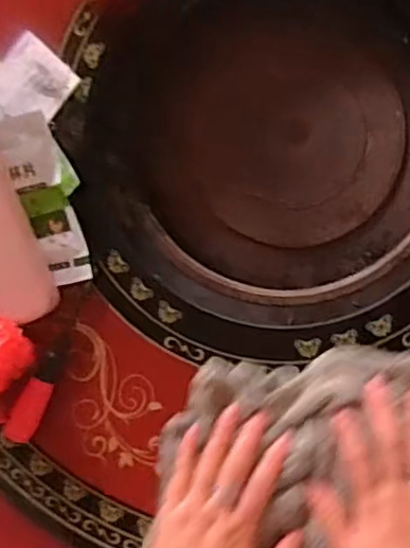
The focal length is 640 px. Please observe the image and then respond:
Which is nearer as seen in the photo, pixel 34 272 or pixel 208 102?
pixel 34 272

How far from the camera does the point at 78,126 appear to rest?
1.888 ft

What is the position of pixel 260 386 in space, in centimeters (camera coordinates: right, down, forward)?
(4.4, 9.0, 50.6)

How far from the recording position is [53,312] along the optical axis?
21.68 inches

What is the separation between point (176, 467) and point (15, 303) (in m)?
0.185

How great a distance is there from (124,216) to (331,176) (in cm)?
18.6

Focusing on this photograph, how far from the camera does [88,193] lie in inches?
22.48

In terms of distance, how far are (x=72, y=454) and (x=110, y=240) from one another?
0.601ft

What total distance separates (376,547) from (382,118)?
361 millimetres

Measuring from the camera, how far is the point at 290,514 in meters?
0.481

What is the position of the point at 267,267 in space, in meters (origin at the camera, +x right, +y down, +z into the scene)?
(0.057, -0.005, 0.576)

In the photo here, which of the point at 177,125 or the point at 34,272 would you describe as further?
the point at 177,125

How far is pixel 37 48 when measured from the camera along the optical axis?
567 millimetres

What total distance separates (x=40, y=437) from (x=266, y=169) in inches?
11.99

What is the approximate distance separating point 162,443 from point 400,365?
20.6cm

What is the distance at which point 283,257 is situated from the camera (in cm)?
57.8

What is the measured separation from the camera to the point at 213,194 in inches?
23.34

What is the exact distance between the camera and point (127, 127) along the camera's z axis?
1.934 feet

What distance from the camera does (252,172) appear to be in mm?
593

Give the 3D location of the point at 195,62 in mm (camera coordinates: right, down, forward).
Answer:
(-6, -186, 596)
